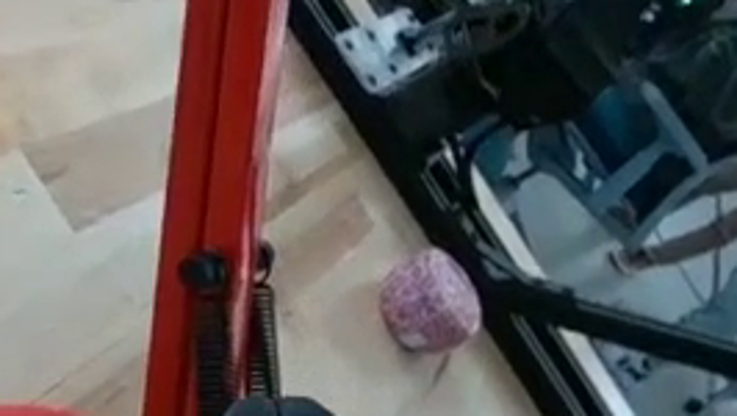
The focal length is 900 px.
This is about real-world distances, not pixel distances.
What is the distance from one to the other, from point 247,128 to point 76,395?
183 mm

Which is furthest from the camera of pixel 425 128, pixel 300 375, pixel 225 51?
pixel 425 128

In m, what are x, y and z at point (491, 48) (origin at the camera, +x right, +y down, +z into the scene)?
(0.080, -0.107, 0.646)

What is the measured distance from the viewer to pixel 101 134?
0.429 meters

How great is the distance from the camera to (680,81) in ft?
7.874

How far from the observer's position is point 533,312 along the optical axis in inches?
26.95

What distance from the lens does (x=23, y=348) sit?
0.323 meters

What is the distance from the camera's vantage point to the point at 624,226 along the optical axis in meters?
2.610

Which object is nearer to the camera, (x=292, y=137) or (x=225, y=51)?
(x=225, y=51)

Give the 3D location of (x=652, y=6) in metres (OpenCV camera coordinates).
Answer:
(0.181, -0.130, 0.643)

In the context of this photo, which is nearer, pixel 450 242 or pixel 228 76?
pixel 228 76

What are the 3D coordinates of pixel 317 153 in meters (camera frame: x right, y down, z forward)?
(-0.036, -0.036, 0.610)

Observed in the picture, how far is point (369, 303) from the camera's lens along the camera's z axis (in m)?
0.568

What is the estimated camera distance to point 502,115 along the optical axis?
67.1 centimetres

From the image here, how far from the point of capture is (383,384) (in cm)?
53.2

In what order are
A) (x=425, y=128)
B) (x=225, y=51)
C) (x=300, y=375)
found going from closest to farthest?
(x=225, y=51) → (x=300, y=375) → (x=425, y=128)

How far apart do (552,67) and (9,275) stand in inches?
16.22

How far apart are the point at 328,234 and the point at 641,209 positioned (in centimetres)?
212.9

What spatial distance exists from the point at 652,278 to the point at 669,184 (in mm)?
1579

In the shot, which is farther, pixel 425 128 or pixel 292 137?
pixel 425 128

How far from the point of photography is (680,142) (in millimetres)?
2449

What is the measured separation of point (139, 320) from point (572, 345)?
495mm

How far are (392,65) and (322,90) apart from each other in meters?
0.082
